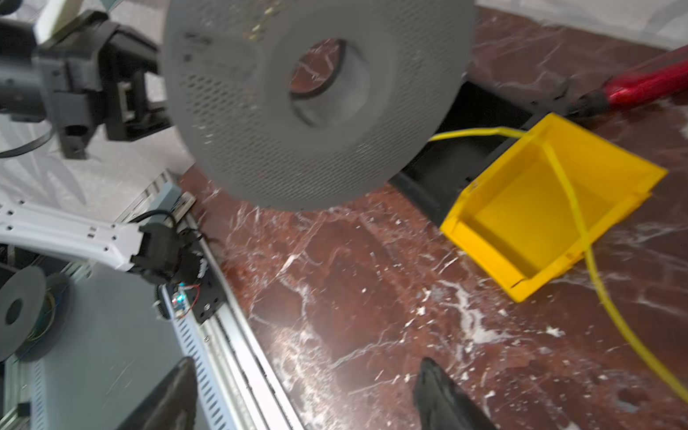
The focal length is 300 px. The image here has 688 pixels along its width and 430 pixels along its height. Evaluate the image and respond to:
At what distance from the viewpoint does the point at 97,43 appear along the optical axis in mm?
152

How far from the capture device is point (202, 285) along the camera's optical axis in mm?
549

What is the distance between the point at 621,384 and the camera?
14.15 inches

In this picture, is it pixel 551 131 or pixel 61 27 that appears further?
pixel 551 131

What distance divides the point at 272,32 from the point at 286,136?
6.0 cm

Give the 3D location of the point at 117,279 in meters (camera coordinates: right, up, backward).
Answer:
(-0.530, -0.141, -0.634)

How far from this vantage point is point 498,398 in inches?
14.98

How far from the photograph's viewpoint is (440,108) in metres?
0.237

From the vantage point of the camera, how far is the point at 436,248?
0.461 metres

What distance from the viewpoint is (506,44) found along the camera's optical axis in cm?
55.7

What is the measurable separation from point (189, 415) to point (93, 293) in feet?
2.614

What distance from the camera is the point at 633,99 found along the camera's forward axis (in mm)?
432

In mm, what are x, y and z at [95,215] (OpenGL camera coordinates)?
(-637, -3, -679)

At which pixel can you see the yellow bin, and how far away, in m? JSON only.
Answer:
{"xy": [540, 207], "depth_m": 0.438}

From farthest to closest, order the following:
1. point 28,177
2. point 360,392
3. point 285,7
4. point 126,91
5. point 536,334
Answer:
point 28,177
point 360,392
point 536,334
point 126,91
point 285,7

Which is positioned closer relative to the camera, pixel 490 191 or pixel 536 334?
pixel 536 334

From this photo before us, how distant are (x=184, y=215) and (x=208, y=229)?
0.087 m

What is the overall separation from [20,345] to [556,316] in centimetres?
96.6
